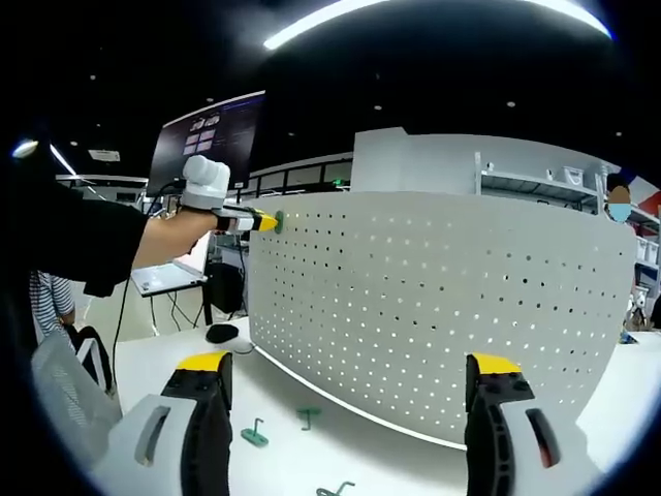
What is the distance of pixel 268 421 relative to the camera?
0.27 meters

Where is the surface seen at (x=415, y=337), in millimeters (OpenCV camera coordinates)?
(96, 110, 262)

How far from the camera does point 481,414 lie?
0.05 metres

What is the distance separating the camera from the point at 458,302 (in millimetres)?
231

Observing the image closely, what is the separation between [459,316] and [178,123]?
3.672ft

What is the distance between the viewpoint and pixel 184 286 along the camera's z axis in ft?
1.88

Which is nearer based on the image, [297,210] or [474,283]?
[474,283]

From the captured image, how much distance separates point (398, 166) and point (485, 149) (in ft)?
4.06

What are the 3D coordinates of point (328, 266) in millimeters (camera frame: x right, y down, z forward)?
(-21, 19, 342)

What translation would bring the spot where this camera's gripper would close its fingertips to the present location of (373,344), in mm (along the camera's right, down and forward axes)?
(33, 77, 171)

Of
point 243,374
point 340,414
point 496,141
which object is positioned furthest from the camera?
point 496,141

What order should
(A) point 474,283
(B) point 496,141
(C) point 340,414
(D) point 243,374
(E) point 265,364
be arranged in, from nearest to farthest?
(A) point 474,283 → (C) point 340,414 → (D) point 243,374 → (E) point 265,364 → (B) point 496,141

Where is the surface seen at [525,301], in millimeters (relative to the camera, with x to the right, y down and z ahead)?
(208, 54, 181)

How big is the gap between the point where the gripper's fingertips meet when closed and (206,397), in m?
0.09

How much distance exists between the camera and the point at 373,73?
1639 millimetres

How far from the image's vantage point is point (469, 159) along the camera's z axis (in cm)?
225.4

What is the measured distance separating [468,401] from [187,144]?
3.172 ft

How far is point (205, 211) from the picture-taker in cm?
27.0

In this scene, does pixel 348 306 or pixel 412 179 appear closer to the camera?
pixel 348 306

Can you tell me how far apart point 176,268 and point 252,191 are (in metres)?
4.52

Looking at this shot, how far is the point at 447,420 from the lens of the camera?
8.86 inches

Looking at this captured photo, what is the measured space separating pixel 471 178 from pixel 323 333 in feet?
8.97

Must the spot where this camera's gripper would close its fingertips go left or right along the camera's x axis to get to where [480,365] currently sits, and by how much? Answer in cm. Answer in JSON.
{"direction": "right", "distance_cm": 5.5}

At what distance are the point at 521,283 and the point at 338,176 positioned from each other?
160.85 inches

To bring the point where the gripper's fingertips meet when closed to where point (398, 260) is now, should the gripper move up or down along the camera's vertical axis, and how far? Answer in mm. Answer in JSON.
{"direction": "up", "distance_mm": 46}

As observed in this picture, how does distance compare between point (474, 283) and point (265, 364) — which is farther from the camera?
point (265, 364)

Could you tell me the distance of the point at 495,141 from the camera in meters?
2.01
